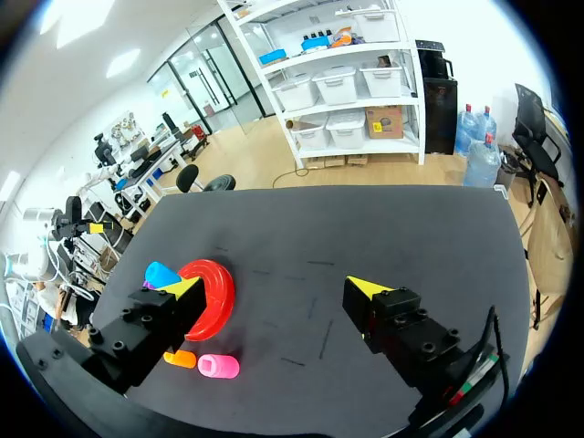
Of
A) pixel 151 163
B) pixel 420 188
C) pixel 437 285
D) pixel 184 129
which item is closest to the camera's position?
pixel 437 285

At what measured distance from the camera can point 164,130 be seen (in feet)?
13.069

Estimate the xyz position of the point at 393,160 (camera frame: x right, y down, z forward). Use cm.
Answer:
(95.3, -45.0, 139.4)

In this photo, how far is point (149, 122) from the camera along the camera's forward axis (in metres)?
3.981

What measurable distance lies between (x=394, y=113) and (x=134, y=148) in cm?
554.6

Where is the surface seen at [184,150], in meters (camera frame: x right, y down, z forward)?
(-2.056, -1.349, 3.608)

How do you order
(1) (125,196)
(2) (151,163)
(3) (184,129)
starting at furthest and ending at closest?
1. (3) (184,129)
2. (1) (125,196)
3. (2) (151,163)

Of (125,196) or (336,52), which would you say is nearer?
(336,52)

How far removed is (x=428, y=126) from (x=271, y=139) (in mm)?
1995

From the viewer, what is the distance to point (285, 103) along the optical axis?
4.303ft

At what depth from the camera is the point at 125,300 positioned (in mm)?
408

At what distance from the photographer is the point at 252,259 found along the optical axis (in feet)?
1.163

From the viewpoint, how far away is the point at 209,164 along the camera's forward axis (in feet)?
9.315

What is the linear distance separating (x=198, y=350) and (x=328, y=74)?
61.40 inches

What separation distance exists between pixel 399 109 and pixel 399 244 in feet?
4.469

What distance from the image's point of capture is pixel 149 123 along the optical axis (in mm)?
3985

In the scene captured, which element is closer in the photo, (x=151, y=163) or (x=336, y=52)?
(x=336, y=52)

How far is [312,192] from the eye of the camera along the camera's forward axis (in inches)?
16.22

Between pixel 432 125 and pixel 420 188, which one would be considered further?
pixel 432 125

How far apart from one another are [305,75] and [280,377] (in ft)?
5.811

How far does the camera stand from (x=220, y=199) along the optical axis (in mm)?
545

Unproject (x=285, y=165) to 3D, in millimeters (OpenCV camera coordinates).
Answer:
(41, -491, 1953)

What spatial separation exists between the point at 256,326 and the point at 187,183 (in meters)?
1.367
